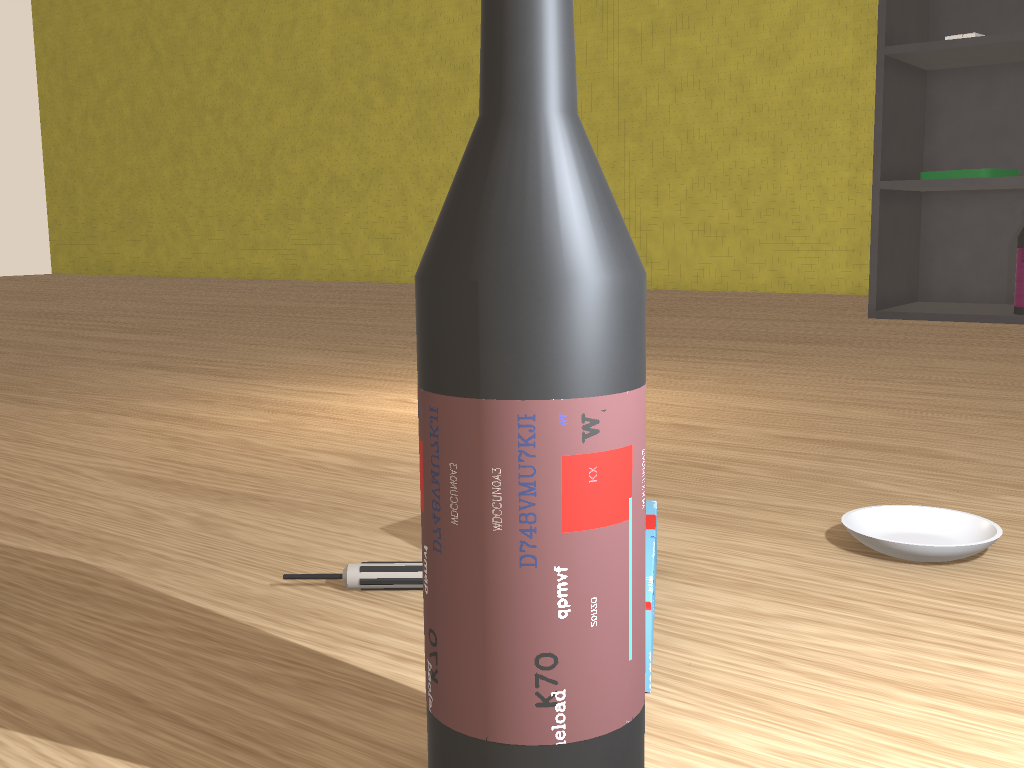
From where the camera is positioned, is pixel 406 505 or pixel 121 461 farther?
pixel 121 461

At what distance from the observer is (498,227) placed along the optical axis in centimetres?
32.5

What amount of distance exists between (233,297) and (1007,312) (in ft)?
6.934

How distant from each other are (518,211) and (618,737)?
0.172 meters

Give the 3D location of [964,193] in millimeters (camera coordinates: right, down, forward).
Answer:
(994, -418, 2373)

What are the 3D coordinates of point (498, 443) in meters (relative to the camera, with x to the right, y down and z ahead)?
(-0.004, 0.018, 0.328)

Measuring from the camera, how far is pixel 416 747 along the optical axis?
42.4 cm

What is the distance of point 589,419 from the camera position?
1.079 feet

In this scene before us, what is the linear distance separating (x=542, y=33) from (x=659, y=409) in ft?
2.870

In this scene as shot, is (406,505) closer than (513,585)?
No

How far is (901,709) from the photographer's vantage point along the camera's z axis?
1.477 feet

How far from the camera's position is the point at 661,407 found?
119.5 cm

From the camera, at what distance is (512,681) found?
1.108 feet

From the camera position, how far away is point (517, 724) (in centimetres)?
34.0

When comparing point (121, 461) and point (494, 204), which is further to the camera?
point (121, 461)

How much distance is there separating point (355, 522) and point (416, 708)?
11.83 inches

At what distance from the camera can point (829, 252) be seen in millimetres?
2972
